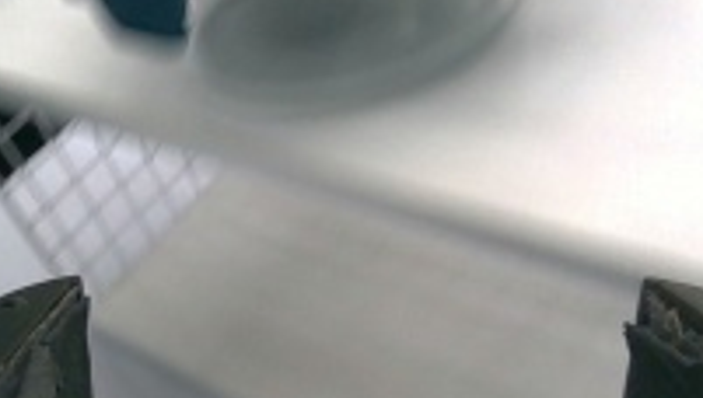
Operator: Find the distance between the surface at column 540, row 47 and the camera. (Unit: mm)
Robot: It's roughly 244 mm from the lens.
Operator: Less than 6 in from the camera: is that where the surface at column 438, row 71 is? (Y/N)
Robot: N
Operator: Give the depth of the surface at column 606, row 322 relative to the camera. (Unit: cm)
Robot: It's about 38.8 cm away.
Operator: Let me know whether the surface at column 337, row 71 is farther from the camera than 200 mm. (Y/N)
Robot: Y
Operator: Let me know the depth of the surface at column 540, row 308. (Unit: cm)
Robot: Approximately 40.1 cm.
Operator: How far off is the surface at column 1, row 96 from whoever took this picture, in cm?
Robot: Looks like 31.8 cm.
